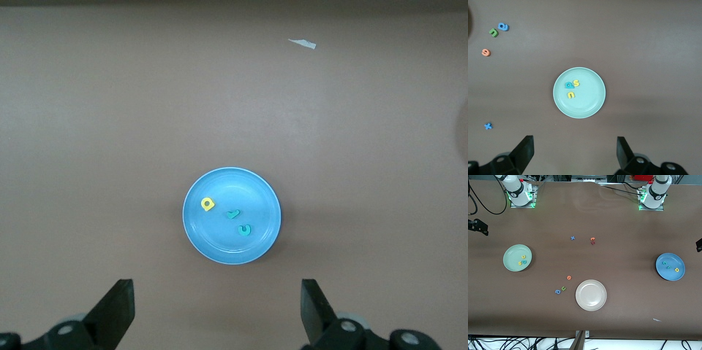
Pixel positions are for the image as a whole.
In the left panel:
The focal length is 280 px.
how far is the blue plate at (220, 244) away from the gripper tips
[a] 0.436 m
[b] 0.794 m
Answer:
[a]
